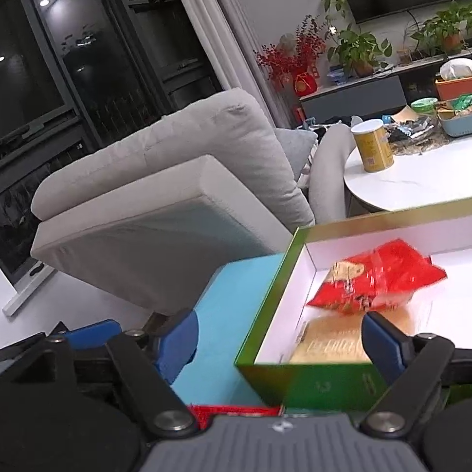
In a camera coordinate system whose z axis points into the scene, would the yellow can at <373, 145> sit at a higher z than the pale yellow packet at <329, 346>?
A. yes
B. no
A
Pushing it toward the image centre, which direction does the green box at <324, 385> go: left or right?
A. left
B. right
A
